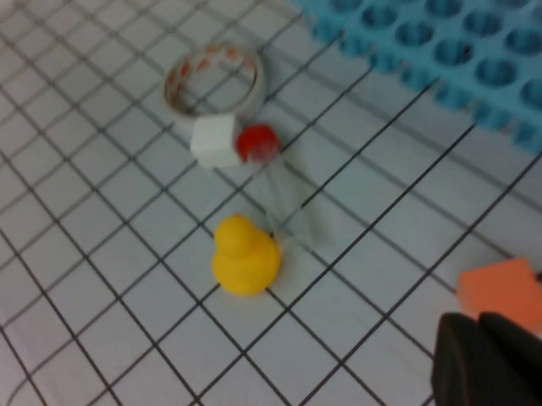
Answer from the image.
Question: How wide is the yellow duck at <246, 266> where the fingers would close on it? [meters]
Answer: roughly 0.048 m

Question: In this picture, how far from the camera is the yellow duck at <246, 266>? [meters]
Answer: roughly 0.334 m

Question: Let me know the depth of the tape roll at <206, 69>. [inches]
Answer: roughly 19.1 in

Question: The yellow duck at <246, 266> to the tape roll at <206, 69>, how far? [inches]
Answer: roughly 9.1 in

